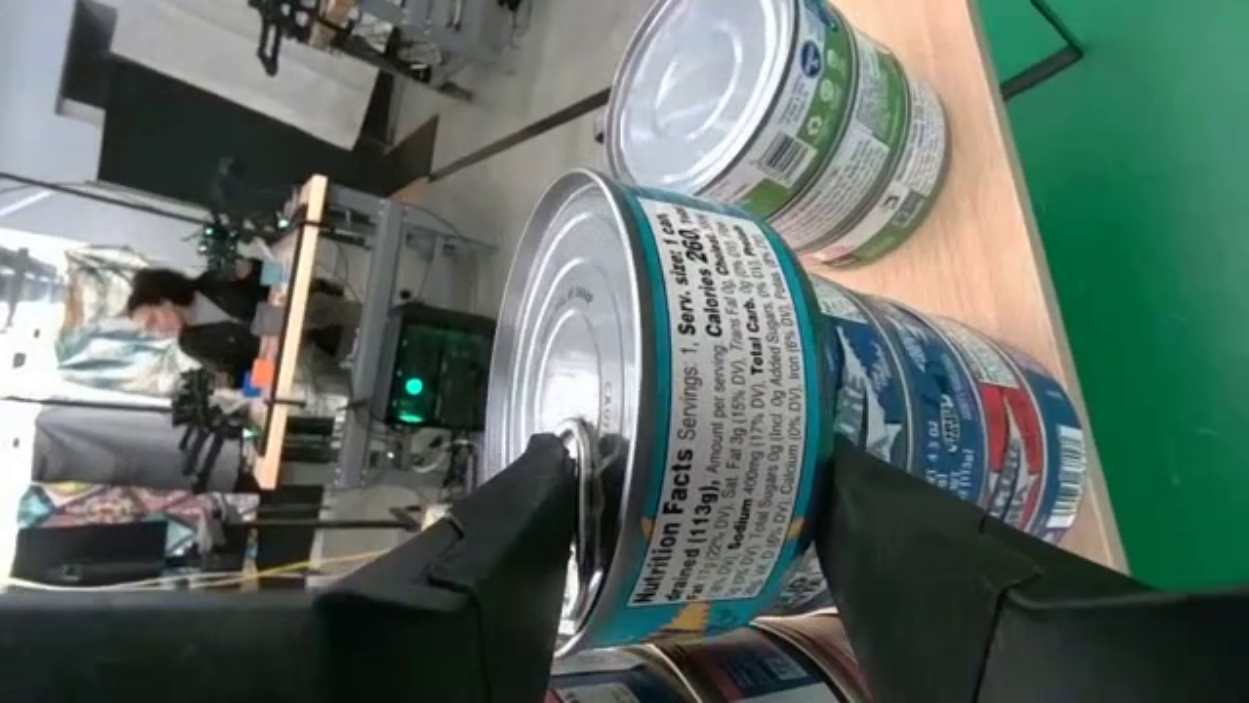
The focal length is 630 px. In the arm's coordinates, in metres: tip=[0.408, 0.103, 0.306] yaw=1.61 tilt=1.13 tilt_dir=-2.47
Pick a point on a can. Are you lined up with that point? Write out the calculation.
Can: pixel (660, 340)
Spot straight below the gripper: (689, 467)
Error right in the picture ≈ 0.020 m, after correcting for the viewing angle (in raw pixels, the point is left of the landing spot)
Error up in the picture ≈ 0.008 m
Picture right, in the arm's axes = (cos(yaw), sin(yaw)) = (cos(1.61), sin(1.61)) = (-0.039, 0.999)
Picture up, in the arm's axes = (-sin(yaw), cos(yaw)) = (-0.999, -0.039)
Move = error right * picture right + error up * picture up = 0.020 * (-0.039, 0.999) + 0.008 * (-0.999, -0.039) = (-0.009, 0.020) m
Goal = tip + move = (0.408, 0.103) + (-0.009, 0.020) = (0.399, 0.123) m
Length of the move = sqrt((-0.009)^2 + 0.020^2) = 0.022 m
Lined up (within 0.02 m)? 0.022 >= 0.02, so no
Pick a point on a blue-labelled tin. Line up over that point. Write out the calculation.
Blue-labelled tin: pixel (947, 420)
Spot straight below the gripper: (689, 467)
Error right in the picture ≈ 0.017 m
Error up in the picture ≈ 0.018 m
Picture right, in the arm's axes = (cos(yaw), sin(yaw)) = (cos(1.61), sin(1.61)) = (-0.039, 0.999)
Picture up, in the arm's axes = (-sin(yaw), cos(yaw)) = (-0.999, -0.039)
Move = error right * picture right + error up * picture up = 0.017 * (-0.039, 0.999) + 0.018 * (-0.999, -0.039) = (-0.019, 0.016) m
Goal = tip + move = (0.408, 0.103) + (-0.019, 0.016) = (0.389, 0.119) m
Length of the move = sqrt((-0.019)^2 + 0.016^2) = 0.025 m
Lined up to begin with (within 0.02 m)? 0.025 >= 0.02, so no
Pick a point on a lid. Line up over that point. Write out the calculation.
Lid: pixel (699, 71)
Spot straight below the gripper: (689, 467)
Error right in the picture ≈ -0.019 m
Error up in the picture ≈ 0.143 m
Picture right, in the arm's axes = (cos(yaw), sin(yaw)) = (cos(1.61), sin(1.61)) = (-0.039, 0.999)
Picture up, in the arm's axes = (-sin(yaw), cos(yaw)) = (-0.999, -0.039)
Move = error right * picture right + error up * picture up = -0.019 * (-0.039, 0.999) + 0.143 * (-0.999, -0.039) = (-0.142, -0.025) m
Goal = tip + move = (0.408, 0.103) + (-0.142, -0.025) = (0.266, 0.078) m
Length of the move = sqrt((-0.142)^2 + (-0.025)^2) = 0.144 m
Lined up to begin with (within 0.02 m)? 0.144 >= 0.02, so no
